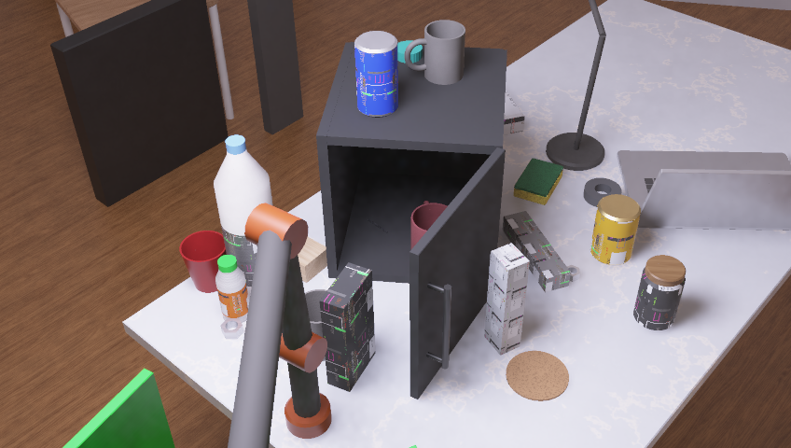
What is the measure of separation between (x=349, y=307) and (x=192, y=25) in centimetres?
168.0

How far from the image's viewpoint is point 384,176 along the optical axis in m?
1.785

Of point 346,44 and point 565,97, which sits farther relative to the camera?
point 565,97

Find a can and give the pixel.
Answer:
(377, 73)

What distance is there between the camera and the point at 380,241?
1640mm

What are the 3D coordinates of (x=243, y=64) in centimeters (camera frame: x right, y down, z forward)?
(-57.6, -60.4, 340.9)

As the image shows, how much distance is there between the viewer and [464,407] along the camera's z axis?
4.508ft

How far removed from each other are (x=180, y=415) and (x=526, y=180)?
1.038 m

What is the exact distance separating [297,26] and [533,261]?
2.318 m

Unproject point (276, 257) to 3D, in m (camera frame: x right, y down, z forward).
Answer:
(-0.137, 0.038, 1.036)

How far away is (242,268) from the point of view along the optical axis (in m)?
1.497

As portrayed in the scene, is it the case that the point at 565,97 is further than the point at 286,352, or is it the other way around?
the point at 565,97

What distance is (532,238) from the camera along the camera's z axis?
1.613 meters

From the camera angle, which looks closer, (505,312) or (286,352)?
(286,352)

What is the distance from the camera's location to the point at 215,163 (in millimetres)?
2937

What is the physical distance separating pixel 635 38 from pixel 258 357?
1.596 metres

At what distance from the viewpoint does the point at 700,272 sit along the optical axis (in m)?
1.592

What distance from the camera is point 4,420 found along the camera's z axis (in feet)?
7.110
